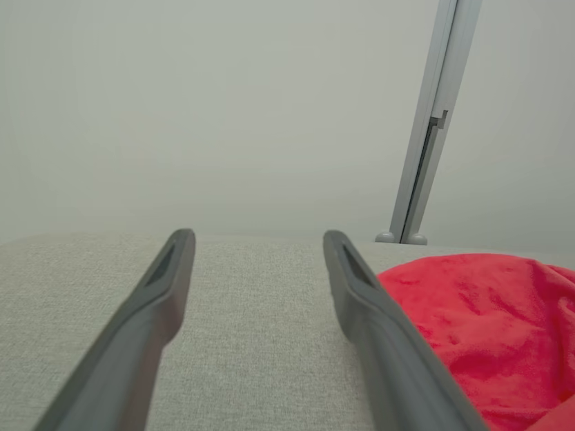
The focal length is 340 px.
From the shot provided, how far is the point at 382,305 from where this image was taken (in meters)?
0.077

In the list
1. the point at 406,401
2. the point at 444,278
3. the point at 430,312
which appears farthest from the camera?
the point at 444,278

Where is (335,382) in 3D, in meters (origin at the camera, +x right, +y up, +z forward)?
(0.033, -0.118, 0.240)

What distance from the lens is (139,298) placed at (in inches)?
2.95

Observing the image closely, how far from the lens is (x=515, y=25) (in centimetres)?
59.5

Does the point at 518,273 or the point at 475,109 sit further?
the point at 475,109

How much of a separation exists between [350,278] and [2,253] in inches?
19.30

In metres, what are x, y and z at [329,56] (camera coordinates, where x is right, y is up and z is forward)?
(0.076, 0.288, 0.616)

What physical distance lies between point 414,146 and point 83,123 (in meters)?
0.671

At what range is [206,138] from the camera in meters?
0.679

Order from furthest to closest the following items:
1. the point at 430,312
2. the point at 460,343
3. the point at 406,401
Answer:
the point at 430,312, the point at 460,343, the point at 406,401

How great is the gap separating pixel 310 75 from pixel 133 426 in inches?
25.46

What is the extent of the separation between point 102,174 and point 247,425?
665 millimetres

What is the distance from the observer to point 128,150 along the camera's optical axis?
68.9 centimetres

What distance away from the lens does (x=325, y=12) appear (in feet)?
1.921

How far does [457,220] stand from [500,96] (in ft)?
0.855

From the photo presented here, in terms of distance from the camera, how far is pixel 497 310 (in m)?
0.278

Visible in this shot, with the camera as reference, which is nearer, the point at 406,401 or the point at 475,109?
the point at 406,401

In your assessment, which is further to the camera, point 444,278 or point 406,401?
point 444,278

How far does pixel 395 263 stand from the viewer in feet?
1.325

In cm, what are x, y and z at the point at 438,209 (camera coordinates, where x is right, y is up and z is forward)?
(32.5, 1.2, 74.7)

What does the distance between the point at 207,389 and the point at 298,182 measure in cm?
53.0

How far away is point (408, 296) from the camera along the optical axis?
29.1 centimetres
